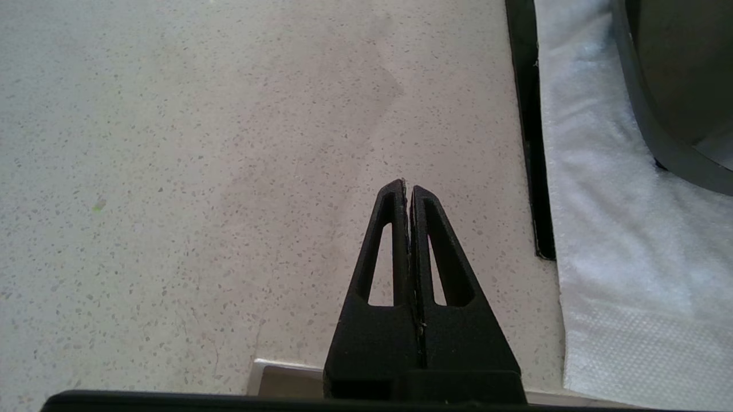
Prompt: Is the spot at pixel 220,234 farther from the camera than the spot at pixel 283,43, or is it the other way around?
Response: The spot at pixel 283,43

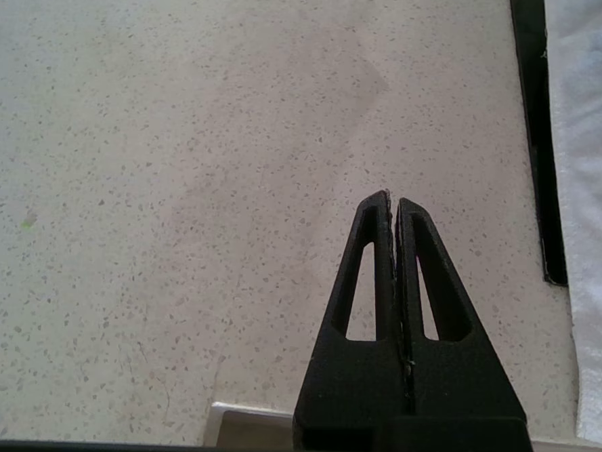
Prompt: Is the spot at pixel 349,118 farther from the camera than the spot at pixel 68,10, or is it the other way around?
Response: The spot at pixel 68,10

